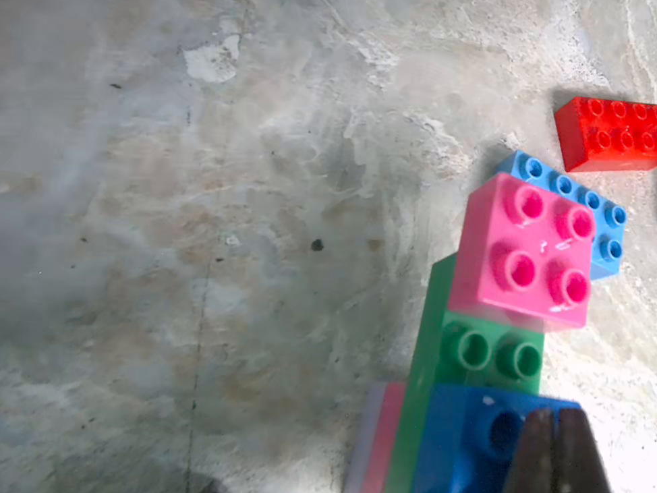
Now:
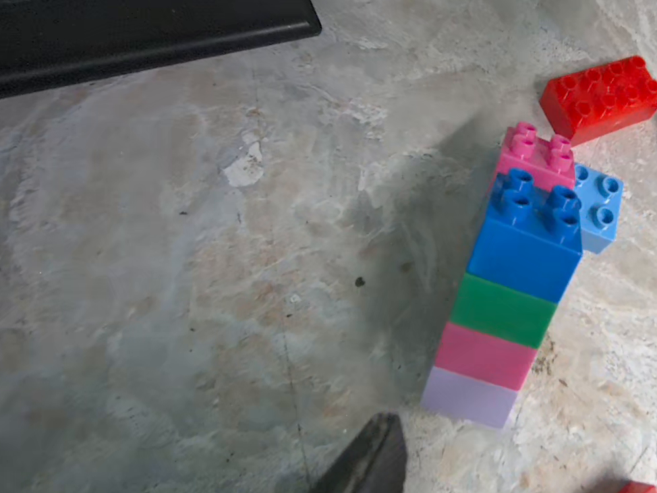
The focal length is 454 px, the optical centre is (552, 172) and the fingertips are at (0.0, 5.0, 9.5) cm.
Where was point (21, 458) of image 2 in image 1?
out of view
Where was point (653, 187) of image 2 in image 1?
[637, 241]
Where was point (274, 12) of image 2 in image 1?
out of view
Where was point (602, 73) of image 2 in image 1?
[627, 110]
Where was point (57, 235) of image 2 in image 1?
out of view
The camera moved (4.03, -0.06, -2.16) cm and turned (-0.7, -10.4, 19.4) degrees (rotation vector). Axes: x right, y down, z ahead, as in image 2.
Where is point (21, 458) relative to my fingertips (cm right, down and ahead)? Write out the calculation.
Match in image 1: out of view, so can't triangulate
Estimated depth ≈ 14.1 cm
Right of the camera ≈ -16.6 cm
Down from the camera ≈ 8.4 cm
From the fingertips = (right, down, depth) − fingertips = (-16.6, 8.4, 14.1) − (0.0, 5.0, 9.5) = (-16.6, 3.4, 4.6) cm
Is that point where the fingertips would close? no
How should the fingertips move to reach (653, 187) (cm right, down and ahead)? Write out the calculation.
Match in image 1: (637, 241)
Lens distortion: small
Without the rotation = (637, 241) rotated by (0.7, 10.4, -19.4) degrees = (743, 191)
Disparity in x = 743 − 653 = 90 px
Pixels from centre = 743 − 552 = 191 px
Depth = (focal length × move right − pixels from centre × move ahead) ÷ disparity = (454 × 4.03 − 191 × (-2.16)) ÷ 90 = (1829.62 − (-412.56)) ÷ 90 = 2242.18 ÷ 90 = 24.9 cm
Right of the camera = (x − centre x) × depth ÷ focal length = (653 − 552) × 24.9 ÷ 454 = 5.5 cm
Down from the camera = (y − centre y) × depth ÷ focal length = (187 − 172) × 24.9 ÷ 454 = 0.8 cm
From the fingertips = (right, down, depth) − fingertips = (5.5, 0.8, 24.9) − (0.0, 5.0, 9.5) = (5.5, -4.2, 15.4) cm
Is that point where the fingertips would close? no
